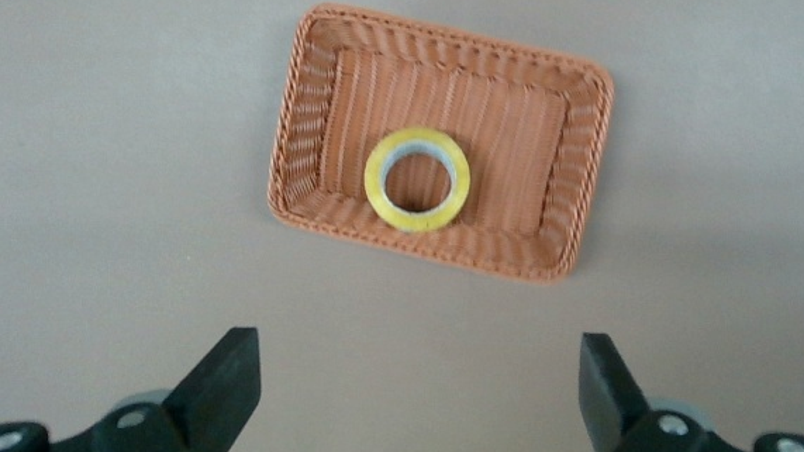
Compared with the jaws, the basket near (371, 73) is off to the left.
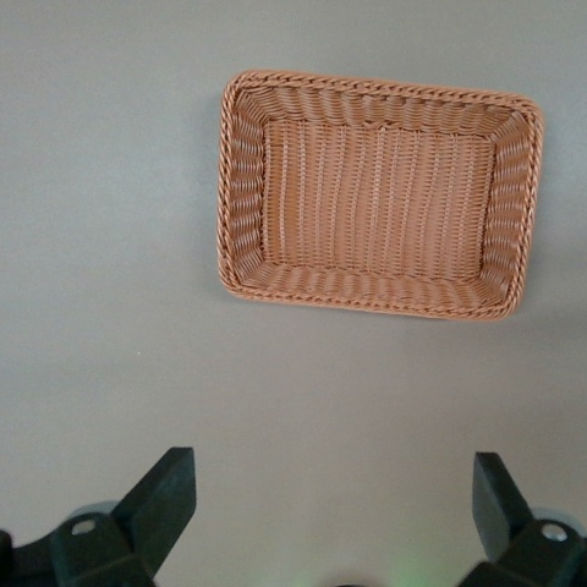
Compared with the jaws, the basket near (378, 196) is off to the right.
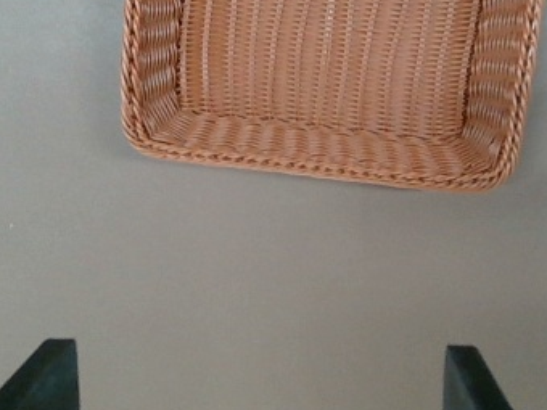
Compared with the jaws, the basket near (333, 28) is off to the right.
